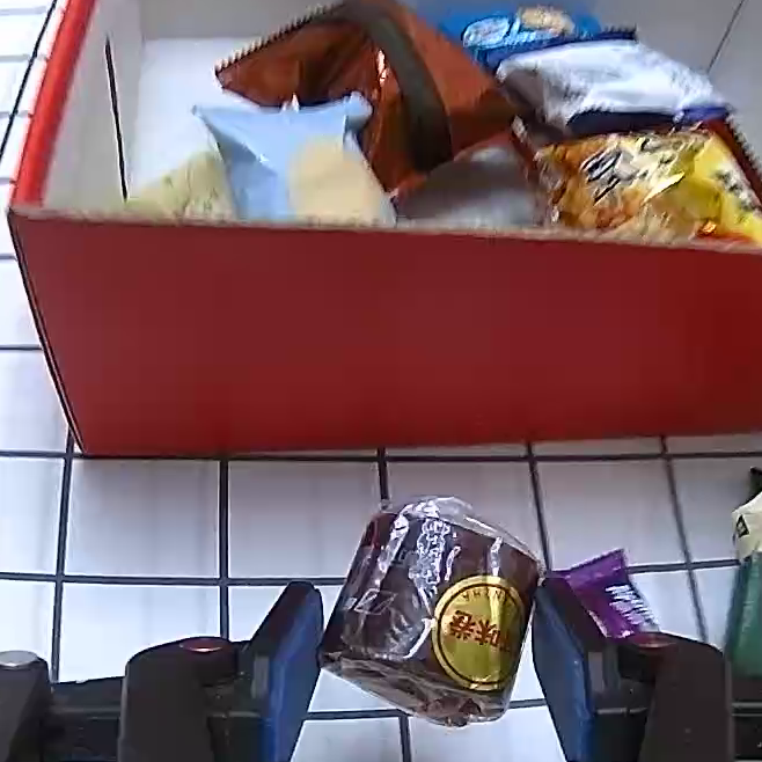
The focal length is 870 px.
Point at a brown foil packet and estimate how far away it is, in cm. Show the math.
Pixel: (432, 608)
Opposite edges: (400, 707), (476, 516)
Apparent size = √((476 − 400)² + (707 − 516)²) = 206 px
Real size ≈ 3.6 cm
Depth = focal length × real size ÷ apparent size = 870 × 3.6 ÷ 206 = 15.2 cm
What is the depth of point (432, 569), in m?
0.144
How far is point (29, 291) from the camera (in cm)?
17.4
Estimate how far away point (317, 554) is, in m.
0.242
